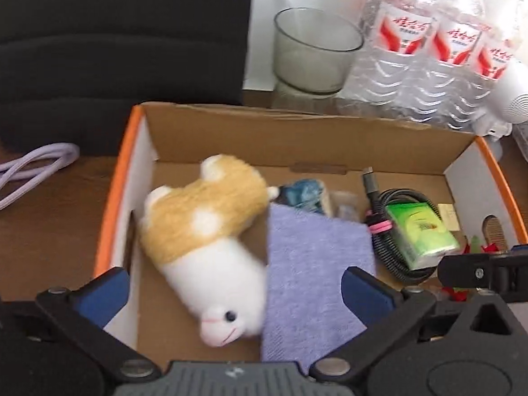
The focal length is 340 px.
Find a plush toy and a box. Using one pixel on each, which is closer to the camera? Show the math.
Plush toy: pixel (191, 226), depth ≈ 20.9 cm
Box: pixel (166, 141), depth ≈ 28.0 cm
Compare the depths: 20.9 < 28.0
Closer to the camera: plush toy
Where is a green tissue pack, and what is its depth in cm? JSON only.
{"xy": [422, 238], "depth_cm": 23.8}
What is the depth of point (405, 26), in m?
0.248
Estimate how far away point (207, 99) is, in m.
0.260
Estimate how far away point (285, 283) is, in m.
0.204
